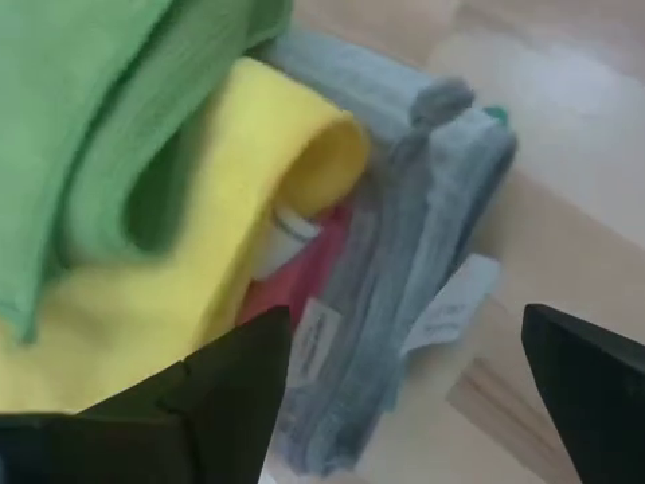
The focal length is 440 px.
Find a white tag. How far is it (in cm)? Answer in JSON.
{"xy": [442, 321], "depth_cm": 15.1}
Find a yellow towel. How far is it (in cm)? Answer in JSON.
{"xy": [129, 316], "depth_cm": 11.0}
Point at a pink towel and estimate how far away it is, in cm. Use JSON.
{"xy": [293, 284], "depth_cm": 11.6}
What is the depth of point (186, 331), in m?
0.106
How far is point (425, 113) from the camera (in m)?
0.108
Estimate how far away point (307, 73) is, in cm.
12.5
